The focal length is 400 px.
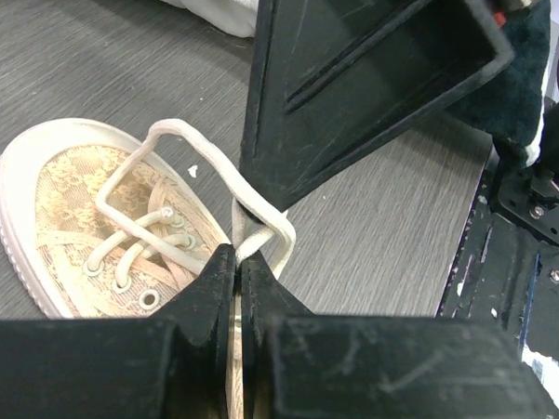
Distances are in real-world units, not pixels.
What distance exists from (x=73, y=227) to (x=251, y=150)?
0.350 ft

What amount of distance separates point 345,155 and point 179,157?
0.177 metres

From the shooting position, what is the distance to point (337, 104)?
4.46 inches

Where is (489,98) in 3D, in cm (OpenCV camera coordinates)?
(15.3, -8.2, 30.7)

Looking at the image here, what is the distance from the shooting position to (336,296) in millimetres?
262

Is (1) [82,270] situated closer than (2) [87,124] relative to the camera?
Yes

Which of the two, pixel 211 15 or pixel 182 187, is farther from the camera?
pixel 211 15

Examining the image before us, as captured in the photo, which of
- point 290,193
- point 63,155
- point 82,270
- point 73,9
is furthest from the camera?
point 73,9

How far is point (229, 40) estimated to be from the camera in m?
0.348

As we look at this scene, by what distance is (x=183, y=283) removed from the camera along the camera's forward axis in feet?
0.557

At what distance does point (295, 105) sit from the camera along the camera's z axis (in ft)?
0.369

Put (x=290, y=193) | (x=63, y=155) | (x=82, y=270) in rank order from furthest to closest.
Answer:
(x=63, y=155) > (x=82, y=270) > (x=290, y=193)

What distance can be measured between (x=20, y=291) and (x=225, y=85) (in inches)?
8.24

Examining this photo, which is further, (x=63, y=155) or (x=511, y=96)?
(x=511, y=96)

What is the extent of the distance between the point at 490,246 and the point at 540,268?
0.043m

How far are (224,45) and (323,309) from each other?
235 mm

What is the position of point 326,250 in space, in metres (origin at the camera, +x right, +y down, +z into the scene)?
(0.031, 0.028, 0.277)

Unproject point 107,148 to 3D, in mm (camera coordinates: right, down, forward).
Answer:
(-88, -31, 198)

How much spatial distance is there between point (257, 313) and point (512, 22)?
1.038ft

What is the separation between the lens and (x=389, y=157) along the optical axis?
0.344 m

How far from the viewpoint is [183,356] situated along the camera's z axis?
1.63 inches

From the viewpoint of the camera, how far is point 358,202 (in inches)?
12.14

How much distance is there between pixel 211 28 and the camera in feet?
1.139
